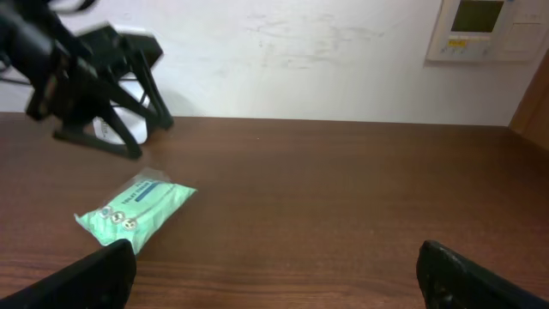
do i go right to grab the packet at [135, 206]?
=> no
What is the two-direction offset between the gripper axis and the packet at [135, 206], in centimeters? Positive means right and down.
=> -14.9, 10.6
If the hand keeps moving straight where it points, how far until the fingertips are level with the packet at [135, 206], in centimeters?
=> 17.7
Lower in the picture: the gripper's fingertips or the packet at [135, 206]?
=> the gripper's fingertips
